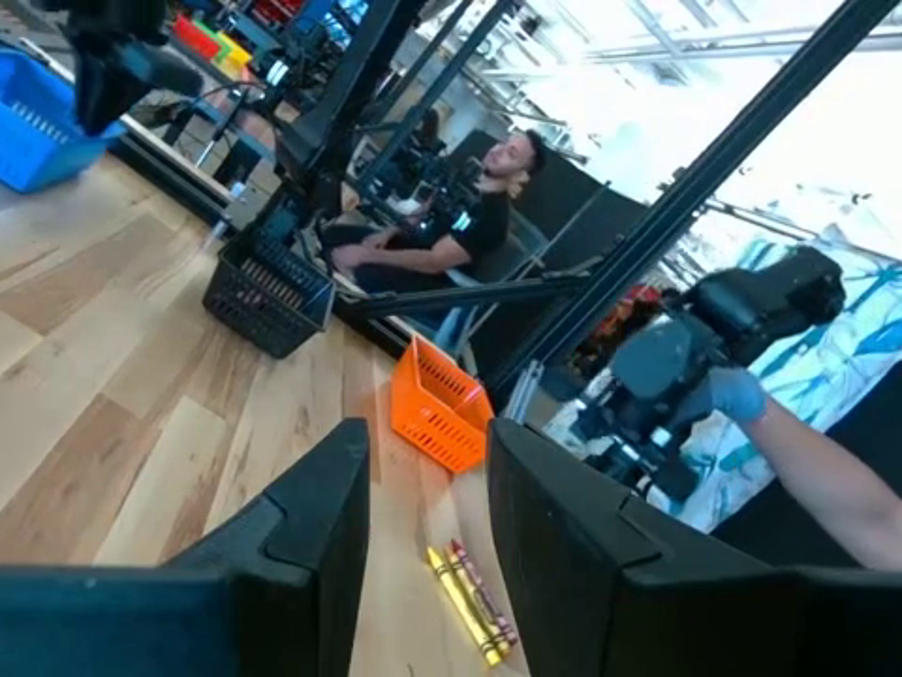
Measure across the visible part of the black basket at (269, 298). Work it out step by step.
True size: about 10.6 cm
Edge pixels: (218, 261), (322, 330)
Size in pixels = sqrt((322 - 218)^2 + (330 - 261)^2) = 125 px
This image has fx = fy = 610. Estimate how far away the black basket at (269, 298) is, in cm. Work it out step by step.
Depth = focal length * true size / size in pixels = 610 * 10.6 / 125 = 51.7 cm
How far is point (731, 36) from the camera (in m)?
3.561
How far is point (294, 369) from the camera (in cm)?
56.8
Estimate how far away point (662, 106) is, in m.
3.874
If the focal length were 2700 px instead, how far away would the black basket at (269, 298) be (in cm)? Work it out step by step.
Depth = focal length * true size / size in pixels = 2700 * 10.6 / 125 = 229.0 cm
